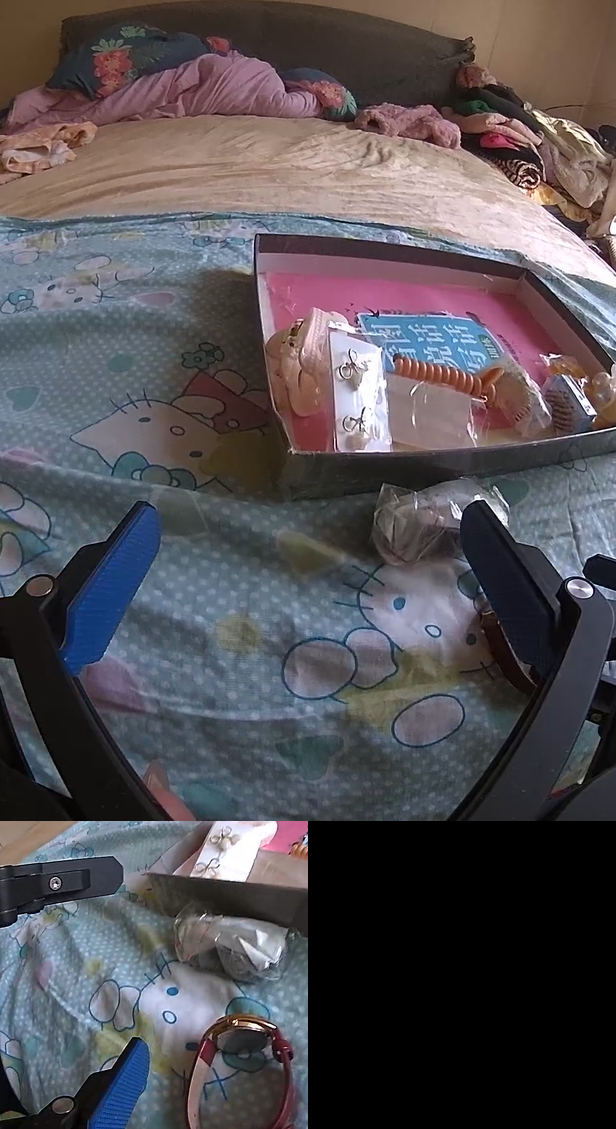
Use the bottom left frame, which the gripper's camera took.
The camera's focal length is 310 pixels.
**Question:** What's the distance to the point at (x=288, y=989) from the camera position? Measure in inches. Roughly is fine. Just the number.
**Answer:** 6

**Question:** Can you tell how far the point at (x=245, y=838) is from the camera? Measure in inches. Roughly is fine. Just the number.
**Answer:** 8

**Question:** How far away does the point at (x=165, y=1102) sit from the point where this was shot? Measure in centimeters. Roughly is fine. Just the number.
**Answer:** 15

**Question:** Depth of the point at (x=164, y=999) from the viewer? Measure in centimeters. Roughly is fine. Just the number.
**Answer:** 19

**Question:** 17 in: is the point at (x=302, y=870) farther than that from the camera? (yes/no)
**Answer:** No

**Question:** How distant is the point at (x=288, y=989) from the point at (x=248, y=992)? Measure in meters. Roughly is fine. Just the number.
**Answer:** 0.02

